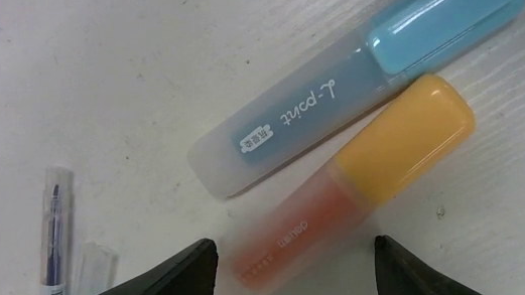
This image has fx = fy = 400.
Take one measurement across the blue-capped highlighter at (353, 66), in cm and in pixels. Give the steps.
Physical span ≈ 2.4 cm
Endpoints: (336, 41), (378, 102)
Span in the image = √((378 − 336)² + (102 − 41)²) = 74 px
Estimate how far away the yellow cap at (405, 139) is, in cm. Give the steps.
Physical span ≈ 4.1 cm
Endpoints: (354, 185), (457, 94)
Span in the image = √((457 − 354)² + (185 − 94)²) = 137 px
Distance = focal length × physical span / span in the image = 400 × 4.1 / 137 = 12.0 cm
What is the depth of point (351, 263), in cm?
15.5
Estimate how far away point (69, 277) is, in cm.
17.8
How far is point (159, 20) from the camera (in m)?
0.140
